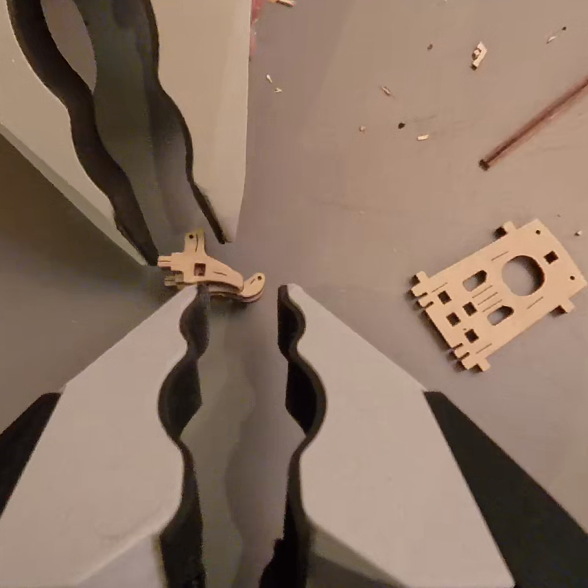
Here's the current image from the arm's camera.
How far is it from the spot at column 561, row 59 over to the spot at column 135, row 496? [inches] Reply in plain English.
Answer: The estimated distance from the spot at column 135, row 496 to the spot at column 561, row 59 is 8 inches.
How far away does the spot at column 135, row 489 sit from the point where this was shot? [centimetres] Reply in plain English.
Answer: Relative to the camera, the spot at column 135, row 489 sits at a depth of 7 centimetres.
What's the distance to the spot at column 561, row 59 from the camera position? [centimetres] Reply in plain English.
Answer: The spot at column 561, row 59 lies at roughly 20 centimetres from the camera.
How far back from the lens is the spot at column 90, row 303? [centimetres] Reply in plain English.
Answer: The z-distance from the camera to the spot at column 90, row 303 is 17 centimetres.
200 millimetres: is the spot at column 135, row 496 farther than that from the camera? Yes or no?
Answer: no
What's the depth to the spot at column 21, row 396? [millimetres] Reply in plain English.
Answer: The camera sees the spot at column 21, row 396 at a depth of 159 millimetres.
